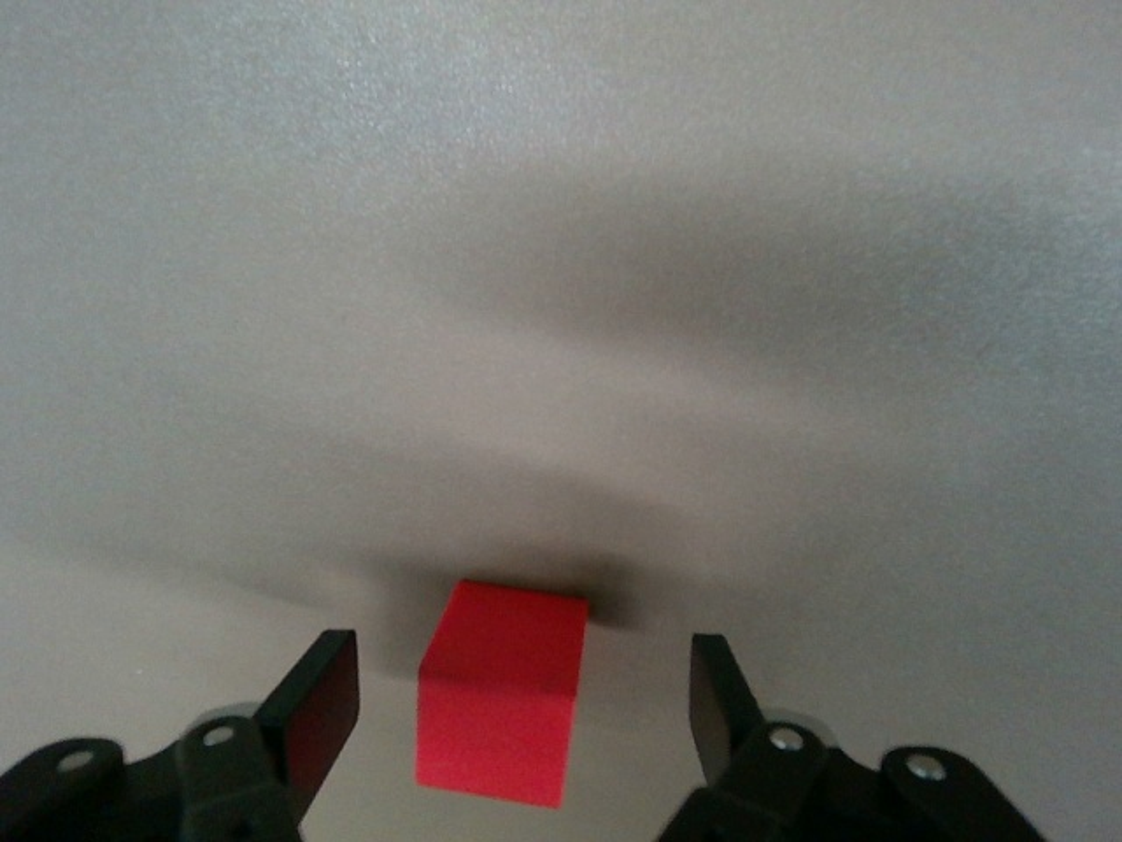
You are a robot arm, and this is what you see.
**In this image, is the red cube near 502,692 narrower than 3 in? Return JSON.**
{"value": true}

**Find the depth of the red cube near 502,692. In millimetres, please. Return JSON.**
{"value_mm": 137}

